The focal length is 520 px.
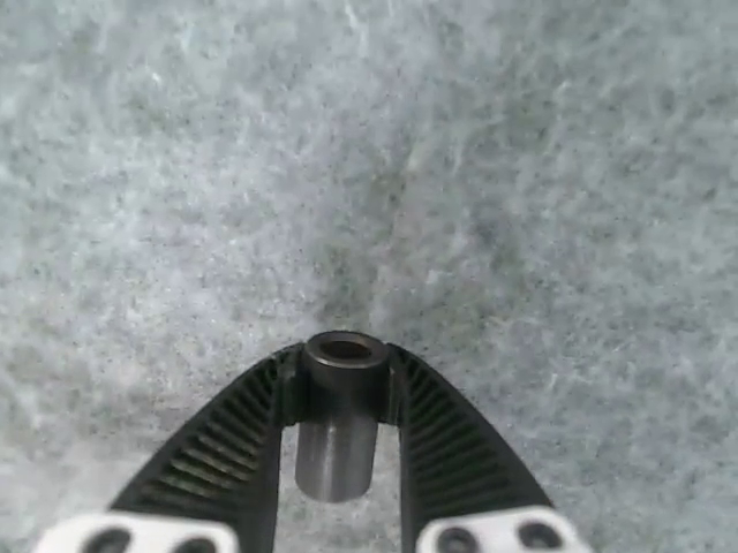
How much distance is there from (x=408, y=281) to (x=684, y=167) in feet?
0.239

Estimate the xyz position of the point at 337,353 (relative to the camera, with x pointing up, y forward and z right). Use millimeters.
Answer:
(-17, 119, -10)

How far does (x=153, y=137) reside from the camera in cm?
12.8

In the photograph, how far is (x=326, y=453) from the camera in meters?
0.117

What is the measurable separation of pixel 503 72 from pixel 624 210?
0.149ft

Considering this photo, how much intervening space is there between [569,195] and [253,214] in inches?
3.12

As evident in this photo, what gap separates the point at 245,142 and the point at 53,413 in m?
0.092

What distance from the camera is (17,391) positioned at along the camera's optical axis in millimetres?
142

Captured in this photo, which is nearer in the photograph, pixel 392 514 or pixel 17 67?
pixel 17 67

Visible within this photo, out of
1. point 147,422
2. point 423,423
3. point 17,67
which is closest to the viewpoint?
point 423,423

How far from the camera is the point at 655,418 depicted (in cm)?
14.2

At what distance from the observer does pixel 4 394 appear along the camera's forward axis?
0.466 ft

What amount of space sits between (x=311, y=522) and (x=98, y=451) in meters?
0.063

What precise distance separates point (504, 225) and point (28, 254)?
12.2 cm

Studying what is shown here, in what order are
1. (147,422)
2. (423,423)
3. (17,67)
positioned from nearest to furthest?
1. (423,423)
2. (17,67)
3. (147,422)

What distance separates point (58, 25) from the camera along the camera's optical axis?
0.122 m

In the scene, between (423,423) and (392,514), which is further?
(392,514)

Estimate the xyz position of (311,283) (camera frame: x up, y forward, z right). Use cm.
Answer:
(-0.2, 13.5, -1.8)

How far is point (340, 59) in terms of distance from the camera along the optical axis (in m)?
0.123

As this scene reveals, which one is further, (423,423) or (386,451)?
(386,451)

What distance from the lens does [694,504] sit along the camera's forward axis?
0.147 meters

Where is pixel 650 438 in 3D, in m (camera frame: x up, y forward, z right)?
(-0.044, 0.143, 0.074)

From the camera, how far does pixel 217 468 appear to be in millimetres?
85
